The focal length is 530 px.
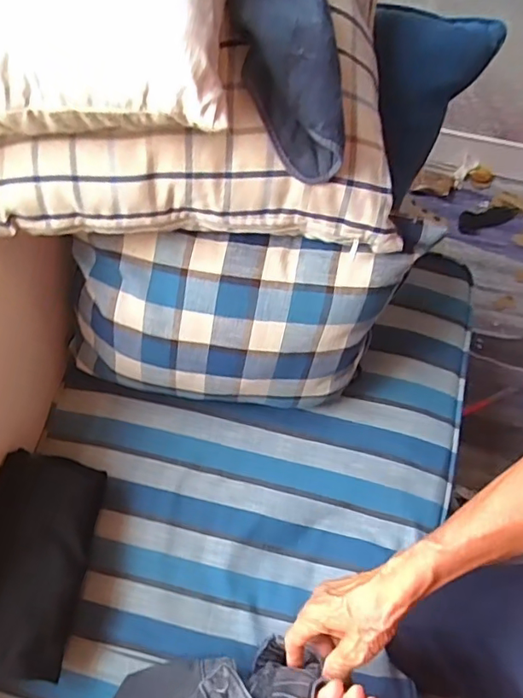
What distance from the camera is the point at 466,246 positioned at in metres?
1.56

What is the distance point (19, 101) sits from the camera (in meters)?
0.50

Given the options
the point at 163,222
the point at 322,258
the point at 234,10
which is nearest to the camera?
the point at 234,10

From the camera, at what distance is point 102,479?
2.374 feet

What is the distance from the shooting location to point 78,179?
0.58 metres

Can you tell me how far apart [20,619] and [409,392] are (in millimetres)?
677

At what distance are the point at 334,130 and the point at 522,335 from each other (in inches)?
42.34

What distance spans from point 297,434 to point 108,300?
0.36 m

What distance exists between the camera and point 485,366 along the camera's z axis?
1398 millimetres

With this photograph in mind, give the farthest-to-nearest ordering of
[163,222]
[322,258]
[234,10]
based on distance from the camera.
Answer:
[322,258] → [163,222] → [234,10]

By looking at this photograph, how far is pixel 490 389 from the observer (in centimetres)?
135.5

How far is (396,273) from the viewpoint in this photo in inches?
27.27

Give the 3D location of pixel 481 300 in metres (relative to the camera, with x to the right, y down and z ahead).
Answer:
(0.565, -0.109, 1.485)

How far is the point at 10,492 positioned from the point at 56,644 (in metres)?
0.20

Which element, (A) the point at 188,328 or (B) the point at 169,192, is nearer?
(B) the point at 169,192

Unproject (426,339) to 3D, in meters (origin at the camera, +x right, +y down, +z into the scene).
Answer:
(0.277, -0.007, 0.956)

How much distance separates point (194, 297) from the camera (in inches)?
27.06

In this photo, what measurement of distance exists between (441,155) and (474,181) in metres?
0.12

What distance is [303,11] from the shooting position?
1.778 feet

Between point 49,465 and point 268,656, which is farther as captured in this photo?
point 49,465

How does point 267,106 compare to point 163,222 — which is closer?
point 267,106

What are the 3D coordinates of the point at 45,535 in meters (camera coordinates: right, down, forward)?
(-0.287, 0.249, 0.645)

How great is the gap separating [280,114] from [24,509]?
554 mm
